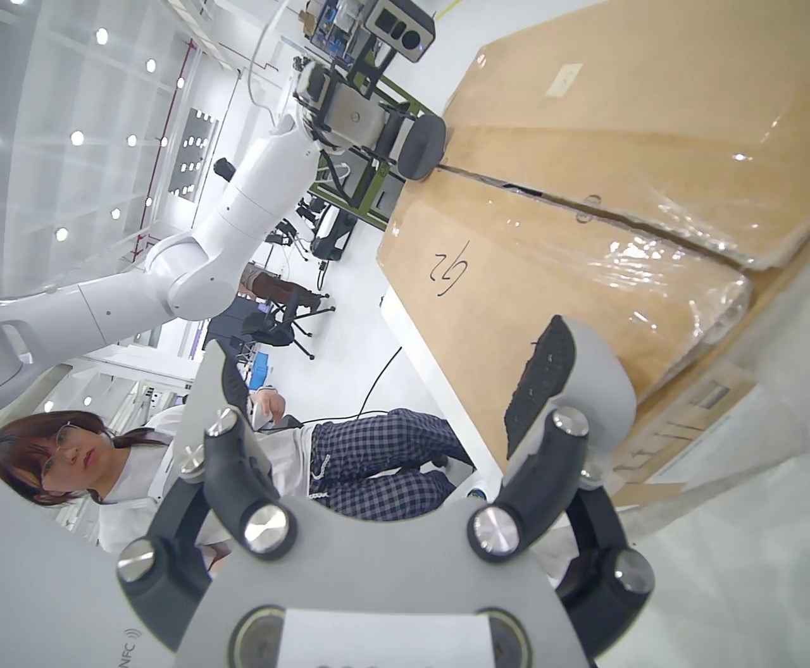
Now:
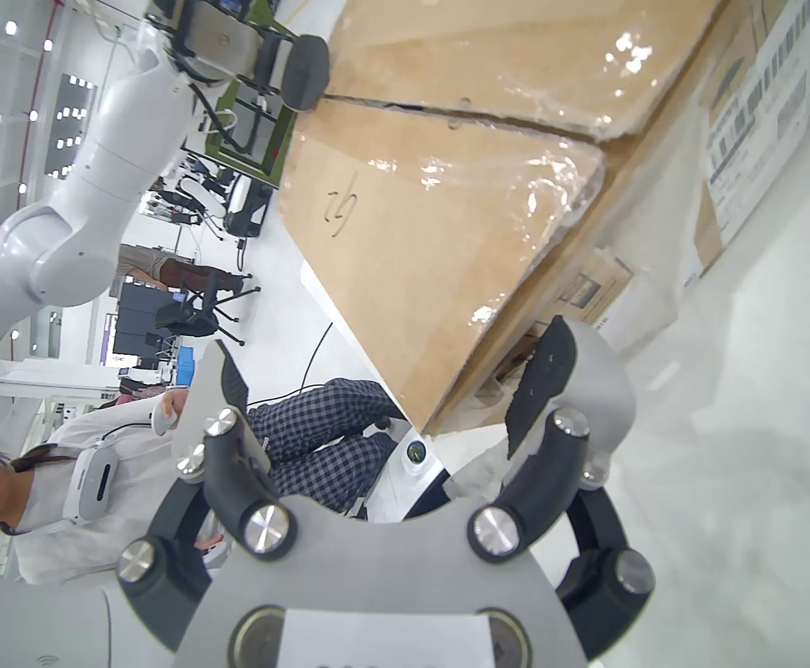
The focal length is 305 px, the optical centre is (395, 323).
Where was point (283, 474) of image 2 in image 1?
[338, 494]
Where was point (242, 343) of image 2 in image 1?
[312, 357]
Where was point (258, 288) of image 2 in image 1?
[333, 308]
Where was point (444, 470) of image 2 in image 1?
hidden
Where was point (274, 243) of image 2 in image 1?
[353, 267]
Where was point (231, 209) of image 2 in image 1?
[319, 234]
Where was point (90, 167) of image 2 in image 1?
[230, 209]
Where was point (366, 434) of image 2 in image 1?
[423, 470]
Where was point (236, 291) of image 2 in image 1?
[313, 309]
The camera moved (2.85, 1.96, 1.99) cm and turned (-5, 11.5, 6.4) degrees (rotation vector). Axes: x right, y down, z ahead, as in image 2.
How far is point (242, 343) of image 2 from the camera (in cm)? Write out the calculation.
In image 1: (312, 357)
Lens distortion: small
Corrected for the turn = (312, 357) rotated by (5, -11.5, -6.4) degrees = (246, 345)
Parallax in x = 246 - 242 = 4 px, too small to triangulate
Depth by eye ~ 297.7 cm
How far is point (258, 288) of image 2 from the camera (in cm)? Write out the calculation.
In image 1: (333, 308)
Lens distortion: small
Corrected for the turn = (333, 308) rotated by (5, -11.5, -6.4) degrees = (262, 290)
Parallax in x = 262 - 258 = 4 px, too small to triangulate
Depth by eye ~ 285.1 cm
